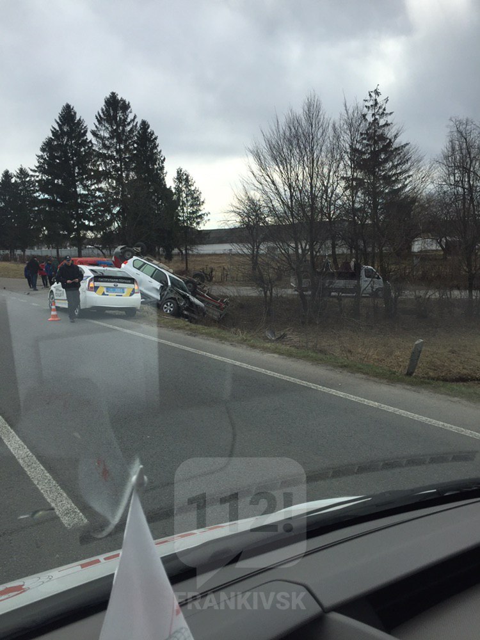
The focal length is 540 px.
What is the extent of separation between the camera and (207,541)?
209cm

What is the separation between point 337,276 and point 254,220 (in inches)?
156

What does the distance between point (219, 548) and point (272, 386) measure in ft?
21.3

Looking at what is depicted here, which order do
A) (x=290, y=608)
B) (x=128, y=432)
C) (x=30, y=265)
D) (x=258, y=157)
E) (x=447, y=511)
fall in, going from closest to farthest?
(x=290, y=608), (x=447, y=511), (x=128, y=432), (x=258, y=157), (x=30, y=265)

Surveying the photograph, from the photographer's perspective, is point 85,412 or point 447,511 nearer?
point 447,511

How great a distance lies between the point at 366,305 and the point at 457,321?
11.9 ft

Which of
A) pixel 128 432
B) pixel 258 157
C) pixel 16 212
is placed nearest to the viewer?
pixel 128 432

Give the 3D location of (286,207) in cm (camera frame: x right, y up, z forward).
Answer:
(174, 424, 2027)

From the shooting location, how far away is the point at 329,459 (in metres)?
5.23

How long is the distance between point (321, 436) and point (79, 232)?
48.0 m

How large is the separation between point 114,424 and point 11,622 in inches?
191

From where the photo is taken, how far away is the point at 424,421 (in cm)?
673

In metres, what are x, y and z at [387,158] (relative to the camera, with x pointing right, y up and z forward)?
(5.93, 6.50, 21.70)

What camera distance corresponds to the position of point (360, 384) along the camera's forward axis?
8906 mm

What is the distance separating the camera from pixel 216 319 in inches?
766

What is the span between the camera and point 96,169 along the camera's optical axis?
49.9 m

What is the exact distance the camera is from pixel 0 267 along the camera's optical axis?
174 feet

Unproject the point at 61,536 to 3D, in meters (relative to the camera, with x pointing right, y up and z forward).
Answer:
(-1.23, -1.48, 3.71)

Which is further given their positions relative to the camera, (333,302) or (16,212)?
(16,212)

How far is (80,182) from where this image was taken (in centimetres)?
5066

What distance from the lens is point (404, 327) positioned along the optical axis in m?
21.2

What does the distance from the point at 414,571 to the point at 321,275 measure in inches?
758
